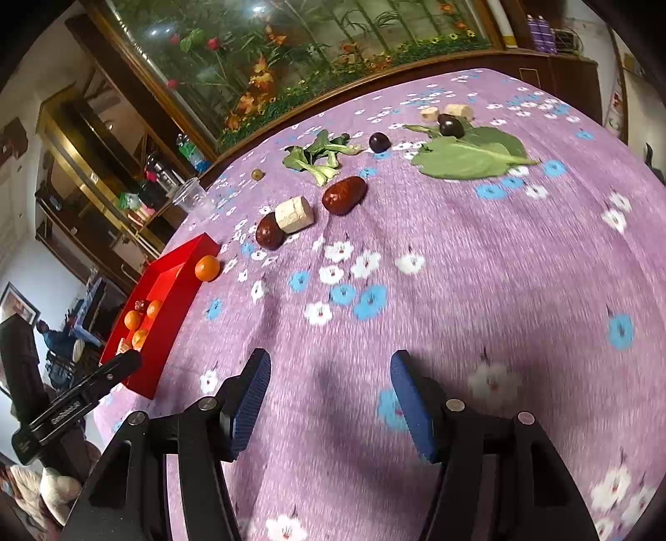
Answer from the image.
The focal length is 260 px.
Prompt: How far are the pale chunk at (x=294, y=213) and the big leaf at (x=470, y=156) from each other?
Response: about 18cm

Prompt: Report the depth value at the big leaf at (x=470, y=156).
Response: about 19cm

Prompt: Which object has the greater depth, the pale chunk at (x=294, y=213) or the tangerine at (x=207, y=267)?
Response: the tangerine

Prompt: Compute the depth of the point at (x=360, y=68) in camera coordinates.
Response: about 91cm

Prompt: Let me know whether the point at (x=237, y=231) is farther from the camera than 20cm. Return a boolean.
Response: true

Prompt: Which is nearer to the camera, would you say: the point at (x=516, y=345) or the point at (x=275, y=93)?
Response: the point at (x=516, y=345)

Prompt: Which is at less depth: the point at (x=187, y=219) or the point at (x=175, y=159)?
Response: the point at (x=187, y=219)

